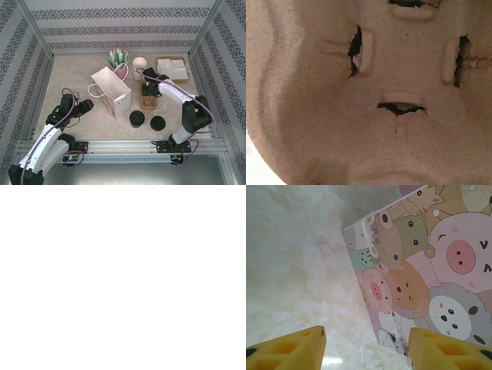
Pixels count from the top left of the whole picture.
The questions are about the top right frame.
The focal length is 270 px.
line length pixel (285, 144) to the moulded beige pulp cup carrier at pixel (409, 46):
65 millimeters
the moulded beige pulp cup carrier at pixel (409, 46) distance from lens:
119 millimeters
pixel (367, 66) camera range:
120 millimeters
